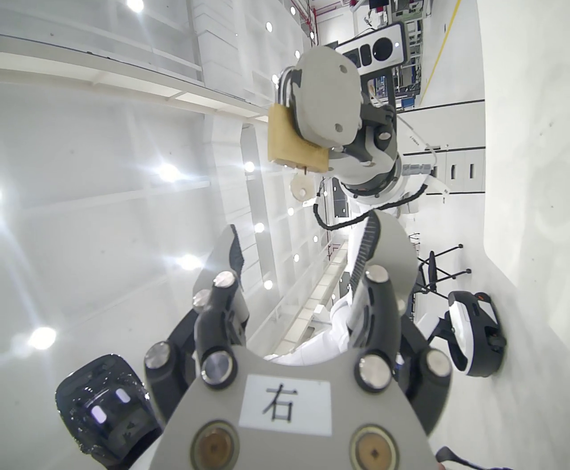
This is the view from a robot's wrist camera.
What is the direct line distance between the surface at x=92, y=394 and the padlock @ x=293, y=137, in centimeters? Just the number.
65.7
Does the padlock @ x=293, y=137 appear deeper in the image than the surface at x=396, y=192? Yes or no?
no
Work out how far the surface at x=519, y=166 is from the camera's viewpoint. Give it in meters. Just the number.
0.316
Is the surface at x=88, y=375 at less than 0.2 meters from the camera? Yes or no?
no
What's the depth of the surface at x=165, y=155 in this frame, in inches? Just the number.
124.7
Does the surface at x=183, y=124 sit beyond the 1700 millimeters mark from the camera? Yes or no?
yes
